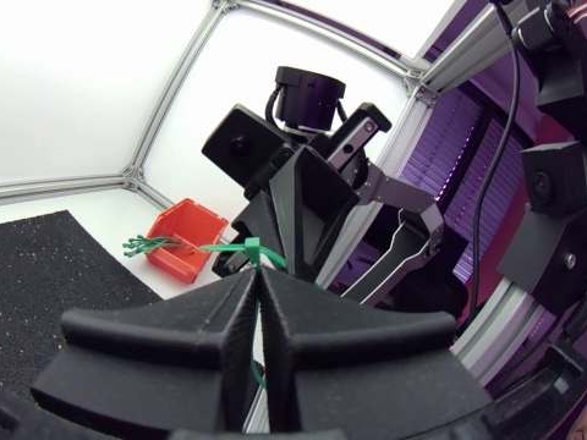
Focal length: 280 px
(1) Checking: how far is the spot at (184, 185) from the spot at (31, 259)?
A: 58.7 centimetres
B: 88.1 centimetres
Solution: A
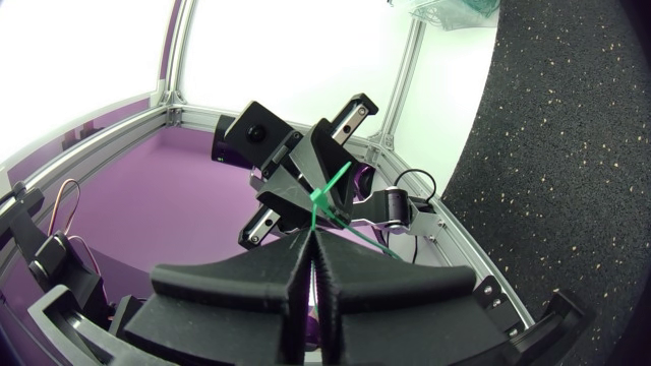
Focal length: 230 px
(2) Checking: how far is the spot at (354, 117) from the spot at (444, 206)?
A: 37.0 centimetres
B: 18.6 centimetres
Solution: A
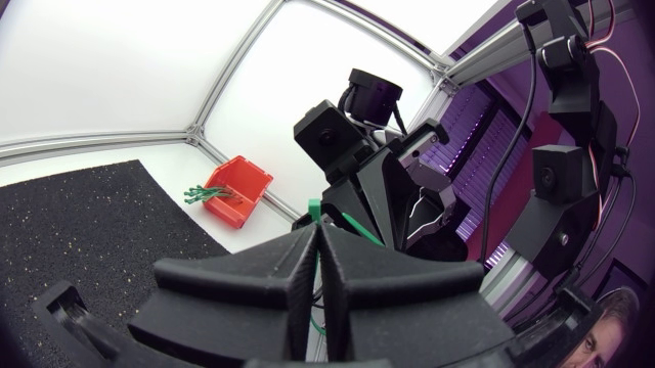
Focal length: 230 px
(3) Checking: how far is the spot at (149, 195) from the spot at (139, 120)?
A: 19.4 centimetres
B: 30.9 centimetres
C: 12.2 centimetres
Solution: B
